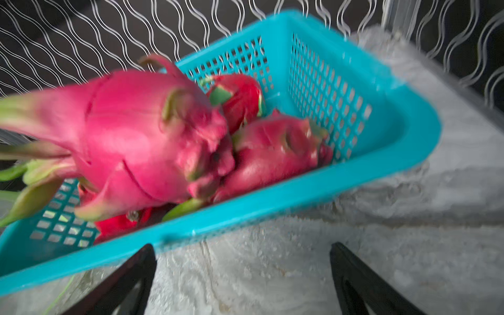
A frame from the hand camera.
Q1. Looking at the image, does the dragon fruit seen at (x=132, y=130) sit to the right of the end effector? Answer in JSON.
A1. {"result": false}

Q2. Compute the up-down displacement of the dragon fruit seen at (x=132, y=130) from the gripper's pointing axis in the tool frame. [cm] Roughly is fine. Answer in JSON. Positive means up.
A2. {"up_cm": 5}

